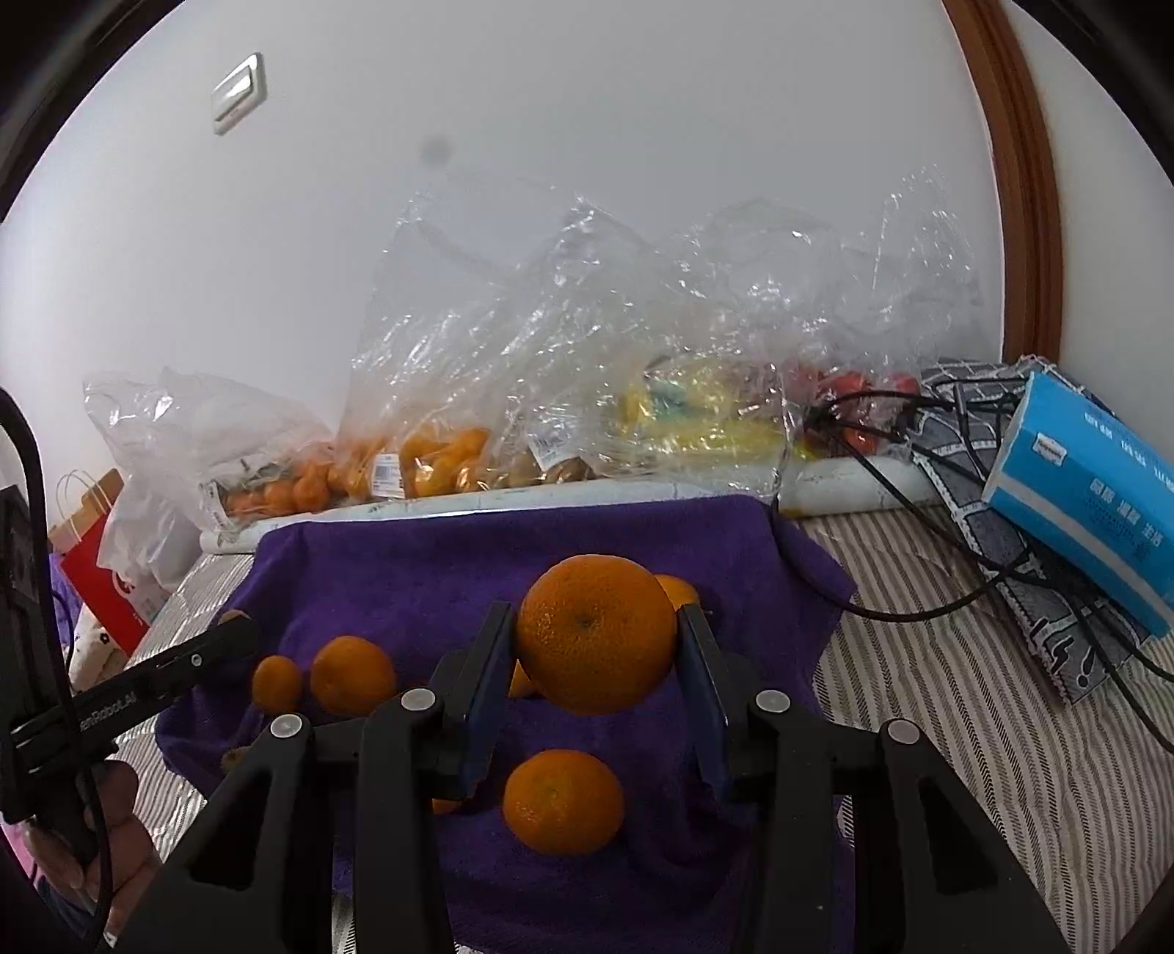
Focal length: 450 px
- What gripper opening do I need for the large orange located at (596, 632)?
1) 2.8 cm
2) 4.0 cm
3) 8.4 cm
4) 5.8 cm
- 2
- From the camera, how far is the large orange located at (596, 632)?
1) 6.1 cm
2) 10.1 cm
3) 16.8 cm
- 2
